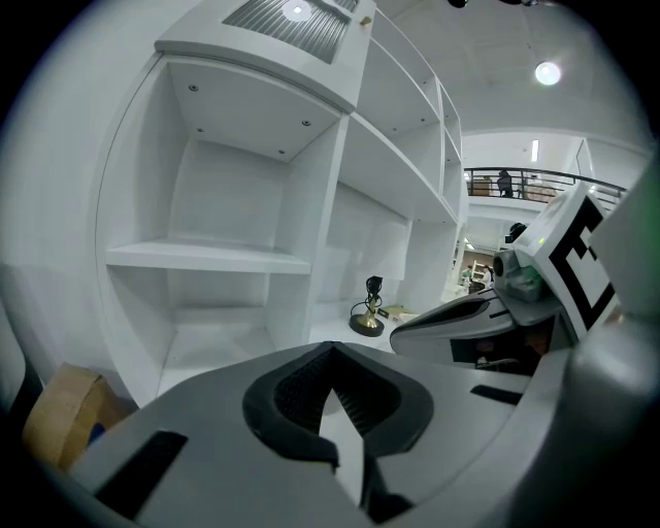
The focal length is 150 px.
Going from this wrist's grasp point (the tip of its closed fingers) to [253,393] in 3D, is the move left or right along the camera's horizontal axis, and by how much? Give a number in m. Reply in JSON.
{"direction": "left", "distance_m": 0.037}

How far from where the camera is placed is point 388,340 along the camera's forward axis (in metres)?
0.490

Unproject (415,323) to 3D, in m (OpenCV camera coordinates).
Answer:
(0.079, 0.053, 0.130)

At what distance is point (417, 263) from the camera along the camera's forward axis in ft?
2.473

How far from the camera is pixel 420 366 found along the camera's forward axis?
6.4cm

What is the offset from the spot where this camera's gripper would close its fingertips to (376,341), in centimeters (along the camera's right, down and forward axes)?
(14.7, 19.8, 36.6)

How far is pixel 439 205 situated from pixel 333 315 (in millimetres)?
556

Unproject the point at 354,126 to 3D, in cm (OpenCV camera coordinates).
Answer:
(4.2, -24.2, 21.3)

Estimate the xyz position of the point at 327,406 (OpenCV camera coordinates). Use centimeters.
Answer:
(-0.5, 26.5, 23.4)

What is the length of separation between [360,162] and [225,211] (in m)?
0.349

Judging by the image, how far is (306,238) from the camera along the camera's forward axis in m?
0.237

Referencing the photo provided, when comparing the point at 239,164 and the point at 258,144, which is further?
the point at 239,164

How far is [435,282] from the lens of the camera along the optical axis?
2.205 feet

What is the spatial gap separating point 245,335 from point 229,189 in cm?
37.8

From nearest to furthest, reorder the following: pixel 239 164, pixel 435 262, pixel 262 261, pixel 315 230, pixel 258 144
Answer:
pixel 262 261, pixel 315 230, pixel 258 144, pixel 239 164, pixel 435 262

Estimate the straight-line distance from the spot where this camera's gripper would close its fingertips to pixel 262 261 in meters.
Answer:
0.127

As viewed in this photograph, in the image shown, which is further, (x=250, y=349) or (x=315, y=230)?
(x=250, y=349)

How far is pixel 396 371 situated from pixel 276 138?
38.9 cm

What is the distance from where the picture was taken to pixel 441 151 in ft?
1.281

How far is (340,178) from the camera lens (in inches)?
18.16

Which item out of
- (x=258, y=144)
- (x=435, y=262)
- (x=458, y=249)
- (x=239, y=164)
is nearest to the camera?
(x=258, y=144)

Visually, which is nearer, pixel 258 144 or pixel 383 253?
pixel 258 144

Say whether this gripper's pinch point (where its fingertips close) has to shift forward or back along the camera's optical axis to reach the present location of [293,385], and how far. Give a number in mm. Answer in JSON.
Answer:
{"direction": "back", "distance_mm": 48}

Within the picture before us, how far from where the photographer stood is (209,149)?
0.258m

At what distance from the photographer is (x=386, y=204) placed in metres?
0.621

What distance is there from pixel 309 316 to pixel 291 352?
147 mm

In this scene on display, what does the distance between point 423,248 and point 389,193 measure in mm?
398
